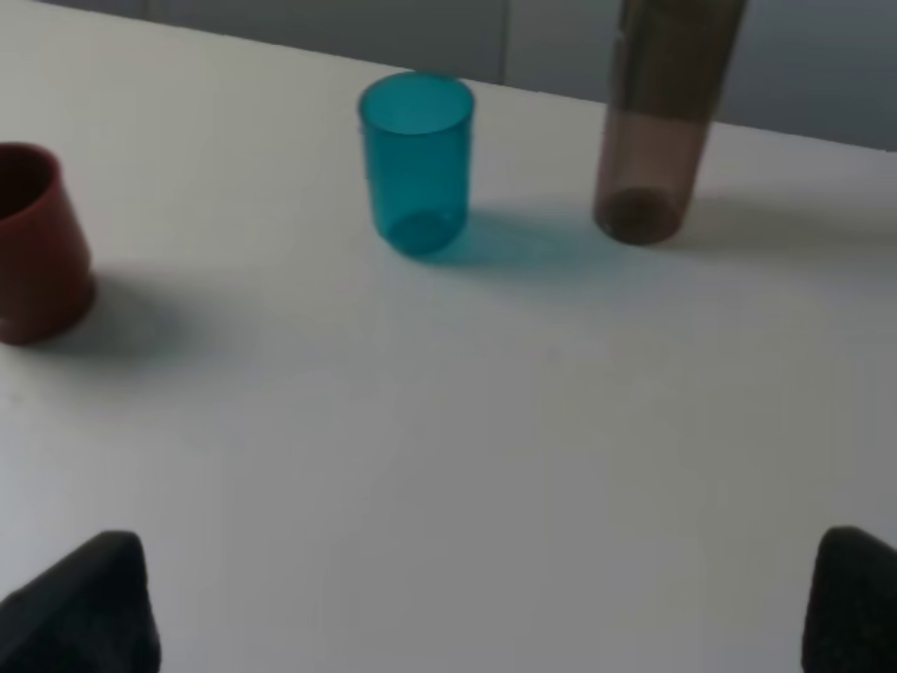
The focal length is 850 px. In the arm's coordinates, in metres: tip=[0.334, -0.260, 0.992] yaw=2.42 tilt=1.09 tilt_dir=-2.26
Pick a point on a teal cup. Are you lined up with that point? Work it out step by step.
Teal cup: at (415, 160)
Spot straight below the gripper: below the image
Gap right in the image ≈ -0.019 m
Gap up in the image ≈ 0.272 m
Image right, in the arm's axes = (cos(yaw), sin(yaw)) = (cos(2.42), sin(2.42)) = (-0.751, 0.661)
Image up, in the arm's axes = (-sin(yaw), cos(yaw)) = (-0.661, -0.751)
Move = gap right · image right + gap up · image up = -0.019 · (-0.751, 0.661) + 0.272 · (-0.661, -0.751) = (-0.166, -0.217) m
Target = tip + move = (0.334, -0.260) + (-0.166, -0.217) = (0.168, -0.477) m
Length of the move = √((-0.166)² + (-0.217)²) = 0.273 m
Lined up (within 0.02 m)? 0.273 ≥ 0.02, so no
